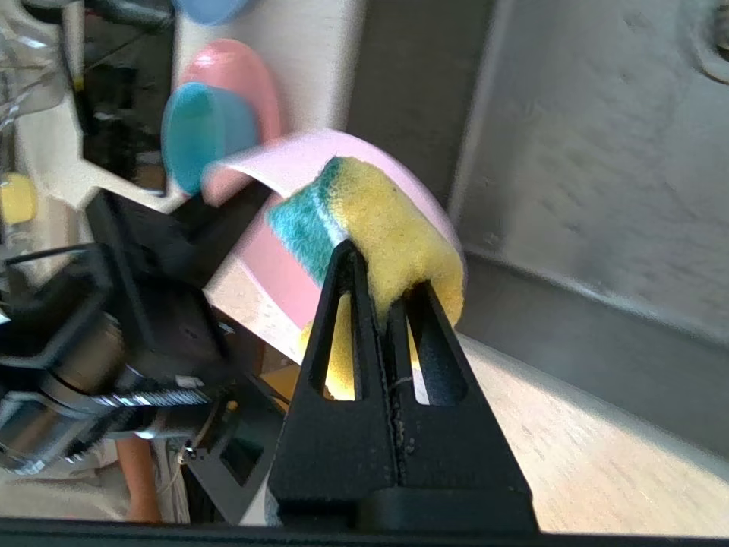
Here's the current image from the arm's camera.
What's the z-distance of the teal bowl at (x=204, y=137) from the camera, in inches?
Its depth is about 19.5 inches.

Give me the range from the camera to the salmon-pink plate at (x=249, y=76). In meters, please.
It's 0.472 meters away.

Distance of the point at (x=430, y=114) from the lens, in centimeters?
Depth: 54.2 centimeters.

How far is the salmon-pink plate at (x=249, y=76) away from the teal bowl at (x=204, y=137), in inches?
It's about 3.0 inches.

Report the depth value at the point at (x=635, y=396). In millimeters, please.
327 millimeters, roughly.

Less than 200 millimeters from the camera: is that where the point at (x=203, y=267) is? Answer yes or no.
no

